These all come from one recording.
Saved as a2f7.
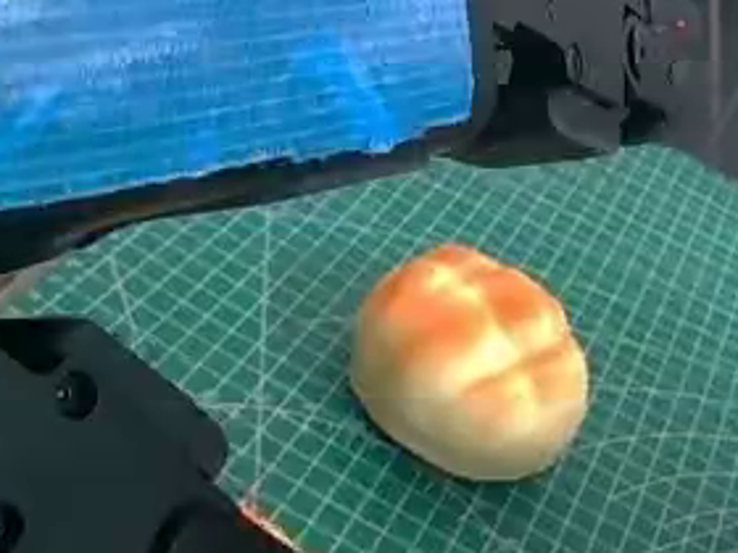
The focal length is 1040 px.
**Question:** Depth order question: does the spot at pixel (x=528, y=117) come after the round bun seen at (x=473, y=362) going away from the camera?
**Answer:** no

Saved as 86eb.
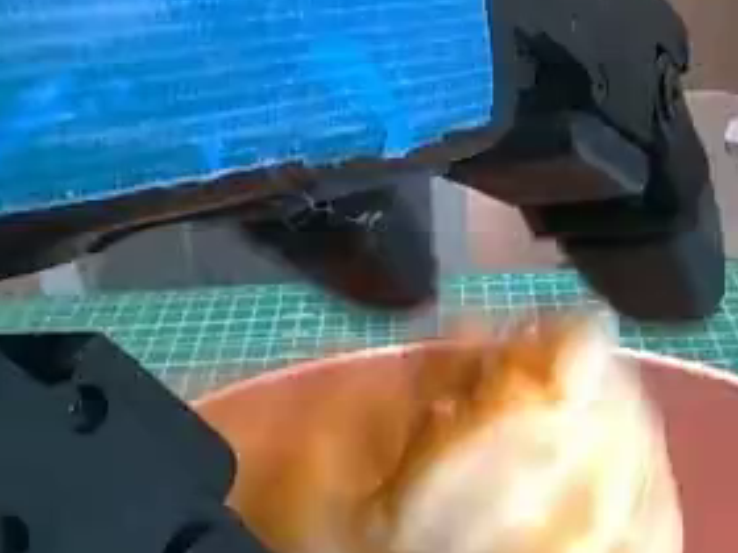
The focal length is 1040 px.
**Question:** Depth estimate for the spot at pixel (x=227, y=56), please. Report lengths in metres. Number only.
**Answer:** 0.072

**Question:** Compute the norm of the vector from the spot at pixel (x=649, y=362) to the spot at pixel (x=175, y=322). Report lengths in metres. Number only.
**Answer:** 0.254

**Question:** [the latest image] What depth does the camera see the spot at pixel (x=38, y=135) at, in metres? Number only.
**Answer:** 0.064

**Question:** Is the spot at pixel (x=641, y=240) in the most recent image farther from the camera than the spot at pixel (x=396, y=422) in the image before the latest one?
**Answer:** no

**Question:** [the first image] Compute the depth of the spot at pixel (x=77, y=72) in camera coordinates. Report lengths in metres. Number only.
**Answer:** 0.063

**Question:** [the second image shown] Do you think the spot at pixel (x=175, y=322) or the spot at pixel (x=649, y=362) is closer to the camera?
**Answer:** spot at pixel (x=649, y=362)

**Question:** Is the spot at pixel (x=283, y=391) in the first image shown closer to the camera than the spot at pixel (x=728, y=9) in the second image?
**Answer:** yes

